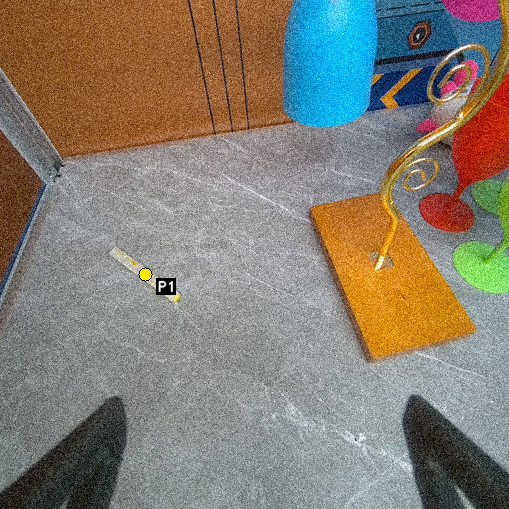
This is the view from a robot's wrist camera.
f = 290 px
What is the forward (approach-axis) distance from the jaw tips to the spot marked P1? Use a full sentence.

The approach-axis offset between the TCP and the spot marked P1 is 27.0 centimeters.

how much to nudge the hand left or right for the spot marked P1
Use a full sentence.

The left/right gap between the gripper fingers and the spot marked P1 measures 15.8 centimeters to the left.

